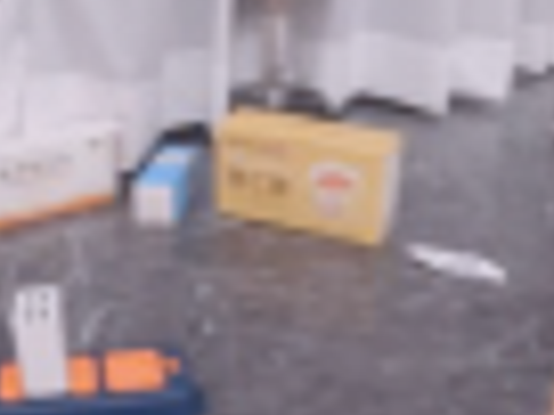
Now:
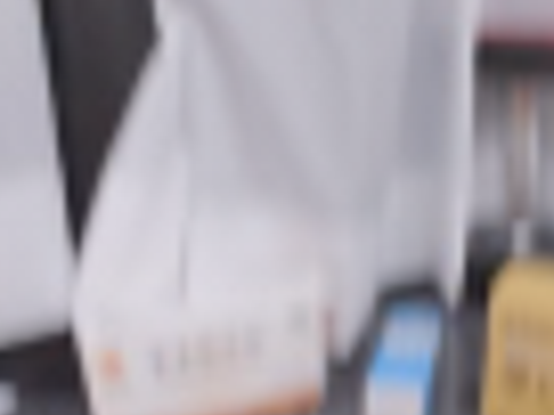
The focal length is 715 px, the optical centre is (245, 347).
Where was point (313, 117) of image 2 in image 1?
[109, 13]
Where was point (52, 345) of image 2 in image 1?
out of view
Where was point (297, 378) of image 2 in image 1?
[95, 184]
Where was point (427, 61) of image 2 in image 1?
out of view
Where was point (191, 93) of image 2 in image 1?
out of view
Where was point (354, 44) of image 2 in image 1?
out of view
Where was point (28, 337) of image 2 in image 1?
out of view
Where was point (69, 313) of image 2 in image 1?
out of view
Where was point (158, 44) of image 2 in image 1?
out of view
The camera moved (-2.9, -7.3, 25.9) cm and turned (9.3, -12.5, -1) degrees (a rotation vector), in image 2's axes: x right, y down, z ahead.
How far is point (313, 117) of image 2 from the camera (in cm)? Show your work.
Match in image 1: (109, 13)
Lens distortion: too large to triangulate
Estimated depth ~ 48.9 cm
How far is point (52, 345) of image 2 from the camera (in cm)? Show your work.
Match in image 1: out of view, so can't triangulate
Estimated depth ~ 54.6 cm
